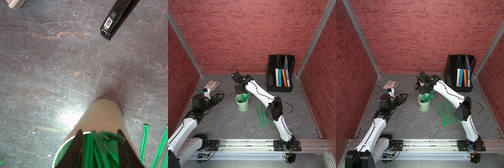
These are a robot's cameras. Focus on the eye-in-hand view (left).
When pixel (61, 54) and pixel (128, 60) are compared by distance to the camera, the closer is pixel (128, 60).
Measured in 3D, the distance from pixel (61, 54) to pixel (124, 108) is 22.7 cm.
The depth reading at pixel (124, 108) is 24.2 cm.
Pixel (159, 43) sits 21.0 cm from the camera.
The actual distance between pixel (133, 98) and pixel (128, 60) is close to 9.8 cm.
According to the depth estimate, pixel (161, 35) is 20.7 cm from the camera.
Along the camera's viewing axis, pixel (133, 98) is 23.4 cm out.
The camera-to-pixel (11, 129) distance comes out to 33.9 cm.
